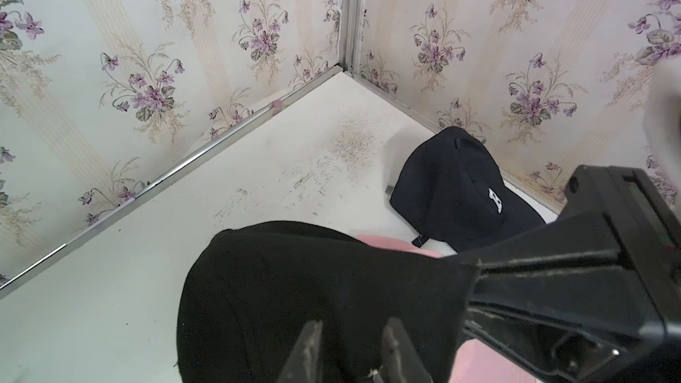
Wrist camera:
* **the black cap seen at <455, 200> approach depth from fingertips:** 34.6 cm.
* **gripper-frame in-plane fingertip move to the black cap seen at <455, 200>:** Right 15.2 cm, down 19.6 cm.
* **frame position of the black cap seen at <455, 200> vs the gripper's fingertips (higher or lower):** Higher.
